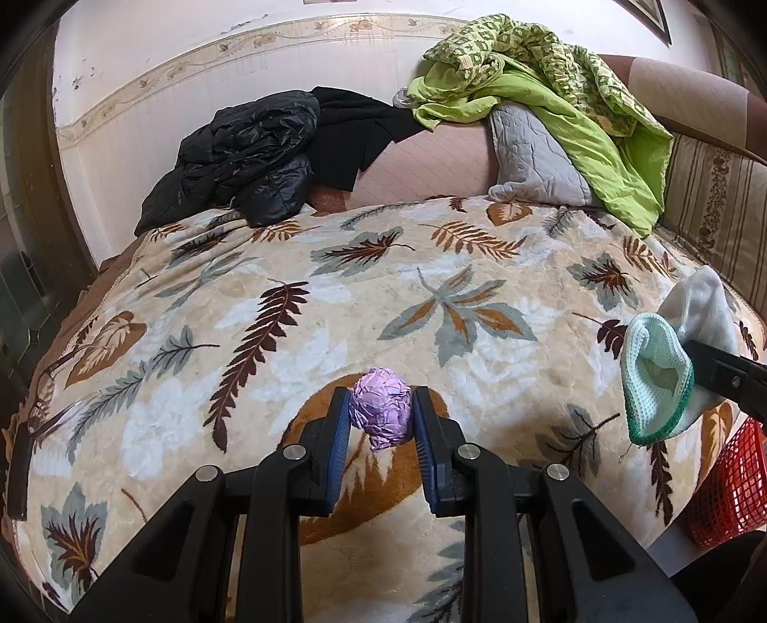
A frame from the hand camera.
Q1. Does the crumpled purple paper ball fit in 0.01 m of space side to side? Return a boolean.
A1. False

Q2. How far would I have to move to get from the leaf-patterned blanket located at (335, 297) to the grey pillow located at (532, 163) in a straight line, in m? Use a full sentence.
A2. As the crow flies, the leaf-patterned blanket to the grey pillow is 0.540 m.

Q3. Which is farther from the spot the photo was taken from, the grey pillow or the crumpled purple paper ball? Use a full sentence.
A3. Ranking the grey pillow and the crumpled purple paper ball by depth, the farther comes out as the grey pillow.

